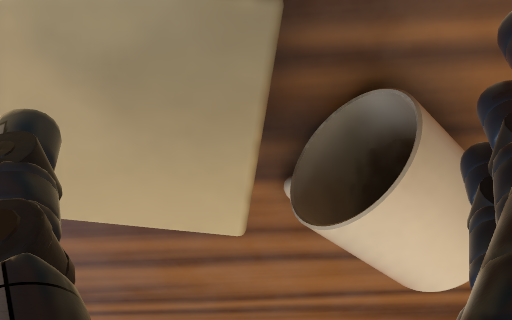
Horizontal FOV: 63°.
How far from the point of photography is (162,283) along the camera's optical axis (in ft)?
1.254

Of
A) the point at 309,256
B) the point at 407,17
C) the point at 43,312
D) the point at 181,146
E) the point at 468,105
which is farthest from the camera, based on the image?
the point at 309,256

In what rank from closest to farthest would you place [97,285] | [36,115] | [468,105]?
[36,115] < [468,105] < [97,285]

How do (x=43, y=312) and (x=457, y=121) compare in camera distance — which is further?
(x=457, y=121)

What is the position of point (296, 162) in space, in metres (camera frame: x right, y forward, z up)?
(0.028, 0.292, -0.002)

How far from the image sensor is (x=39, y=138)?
0.409 feet

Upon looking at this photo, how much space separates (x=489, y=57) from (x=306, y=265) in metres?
0.213

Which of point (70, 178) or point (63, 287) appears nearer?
point (63, 287)

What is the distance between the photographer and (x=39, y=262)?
8.3cm

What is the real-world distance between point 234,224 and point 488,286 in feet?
0.631

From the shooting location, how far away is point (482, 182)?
0.409 feet

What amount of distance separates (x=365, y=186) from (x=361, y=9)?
120 millimetres

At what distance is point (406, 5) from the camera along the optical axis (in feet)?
0.735

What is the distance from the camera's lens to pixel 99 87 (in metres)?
0.184

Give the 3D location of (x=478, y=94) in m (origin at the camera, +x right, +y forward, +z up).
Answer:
(0.135, 0.256, 0.040)

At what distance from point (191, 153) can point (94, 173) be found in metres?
0.053

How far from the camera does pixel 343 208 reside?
280 millimetres

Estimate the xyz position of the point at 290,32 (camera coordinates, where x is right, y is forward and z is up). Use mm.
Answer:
(19, 234, 71)

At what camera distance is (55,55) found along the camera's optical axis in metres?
0.175

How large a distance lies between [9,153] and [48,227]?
3.3 centimetres

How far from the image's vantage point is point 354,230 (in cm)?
20.5

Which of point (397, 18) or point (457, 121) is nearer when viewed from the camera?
point (397, 18)

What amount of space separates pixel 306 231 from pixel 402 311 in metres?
0.150
